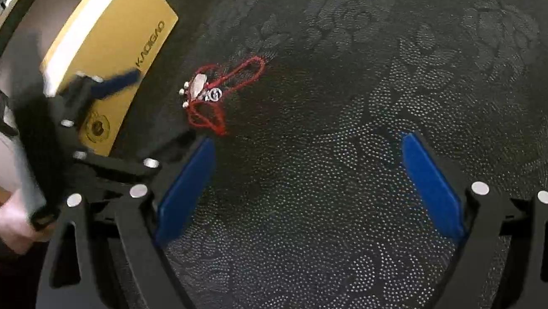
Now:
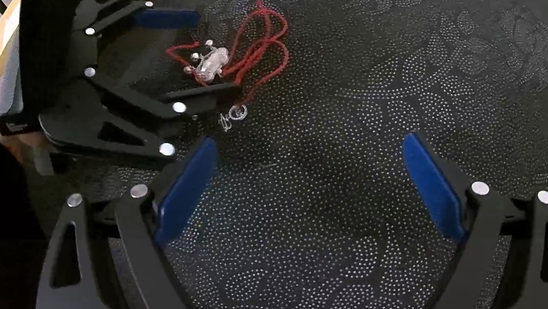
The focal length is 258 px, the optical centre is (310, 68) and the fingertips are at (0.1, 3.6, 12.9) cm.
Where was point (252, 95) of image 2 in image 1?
[246, 157]
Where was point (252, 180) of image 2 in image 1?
[260, 226]
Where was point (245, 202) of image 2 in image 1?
[259, 245]
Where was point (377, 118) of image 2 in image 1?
[352, 155]
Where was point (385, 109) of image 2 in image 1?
[358, 145]
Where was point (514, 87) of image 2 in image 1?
[485, 86]
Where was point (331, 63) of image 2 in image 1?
[305, 114]
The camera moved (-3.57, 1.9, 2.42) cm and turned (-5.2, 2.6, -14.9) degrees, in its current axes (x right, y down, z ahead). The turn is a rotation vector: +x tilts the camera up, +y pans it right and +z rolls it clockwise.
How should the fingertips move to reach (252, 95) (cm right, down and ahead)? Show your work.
In image 1: (246, 157)
Lens distortion: too large to triangulate
Depth ≈ 17.7 cm
Right of the camera = (x − centre x) × depth / focal length = (252 − 310) × 17.7 / 258 = -4.0 cm
Down from the camera = (y − centre y) × depth / focal length = (95 − 68) × 17.7 / 258 = 1.9 cm
From the fingertips = (right, down, depth) − fingertips = (-4.0, 1.9, 17.7) − (0.1, 3.6, 12.9) = (-4.1, -1.7, 4.8) cm
Between the fingers? no
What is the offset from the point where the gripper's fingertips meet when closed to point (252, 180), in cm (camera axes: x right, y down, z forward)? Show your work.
In image 1: (260, 226)
Lens distortion: too large to triangulate
Depth ≈ 14.5 cm
Right of the camera ≈ -3.6 cm
Down from the camera ≈ 6.9 cm
From the fingertips = (right, down, depth) − fingertips = (-3.6, 6.9, 14.5) − (0.1, 3.6, 12.9) = (-3.7, 3.3, 1.6) cm
Between the fingers? no
